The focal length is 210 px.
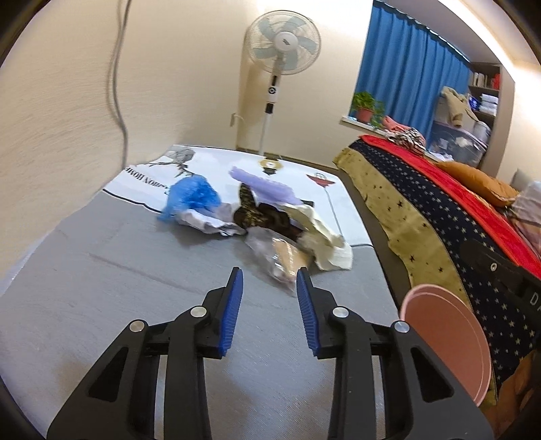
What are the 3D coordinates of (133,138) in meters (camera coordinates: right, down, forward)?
(-0.278, -0.169, 0.333)

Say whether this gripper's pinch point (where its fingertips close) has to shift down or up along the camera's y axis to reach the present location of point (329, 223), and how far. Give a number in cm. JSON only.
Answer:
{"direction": "up", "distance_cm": 3.0}

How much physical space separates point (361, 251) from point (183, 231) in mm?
262

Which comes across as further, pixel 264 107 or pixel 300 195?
pixel 264 107

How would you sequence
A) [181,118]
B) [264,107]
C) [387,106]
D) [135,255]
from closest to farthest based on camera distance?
1. [135,255]
2. [181,118]
3. [264,107]
4. [387,106]

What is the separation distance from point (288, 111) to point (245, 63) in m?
0.478

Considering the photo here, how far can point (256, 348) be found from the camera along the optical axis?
6.26 inches

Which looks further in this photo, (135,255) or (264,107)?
(264,107)

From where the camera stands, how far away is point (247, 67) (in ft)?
3.676

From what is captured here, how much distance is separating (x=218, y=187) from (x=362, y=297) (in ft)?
1.028

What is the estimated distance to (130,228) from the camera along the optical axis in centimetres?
24.2

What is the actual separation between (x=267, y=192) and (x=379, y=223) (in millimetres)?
571

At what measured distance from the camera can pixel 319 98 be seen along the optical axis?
1.294 meters

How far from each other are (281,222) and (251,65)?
144.8 cm

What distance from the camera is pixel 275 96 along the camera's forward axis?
1.132 m

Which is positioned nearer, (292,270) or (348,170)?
(292,270)

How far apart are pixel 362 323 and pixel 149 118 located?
503 mm

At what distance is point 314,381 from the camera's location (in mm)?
137

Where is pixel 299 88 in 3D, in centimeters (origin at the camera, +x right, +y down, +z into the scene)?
(20.9, -93.9, 125.6)

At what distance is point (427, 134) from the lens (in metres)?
1.811

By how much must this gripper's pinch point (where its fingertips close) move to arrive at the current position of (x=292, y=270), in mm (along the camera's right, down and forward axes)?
(24, 20, 94)

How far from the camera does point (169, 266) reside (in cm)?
21.4

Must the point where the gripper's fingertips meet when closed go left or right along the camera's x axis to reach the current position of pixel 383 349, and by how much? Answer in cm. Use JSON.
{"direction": "right", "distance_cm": 4.5}

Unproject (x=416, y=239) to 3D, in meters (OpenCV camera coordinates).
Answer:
(0.389, 0.047, 0.458)

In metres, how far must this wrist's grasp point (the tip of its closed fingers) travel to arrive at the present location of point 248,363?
0.088

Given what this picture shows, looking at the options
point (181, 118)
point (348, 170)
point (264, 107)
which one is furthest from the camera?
point (264, 107)

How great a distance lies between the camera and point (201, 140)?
2.517 feet
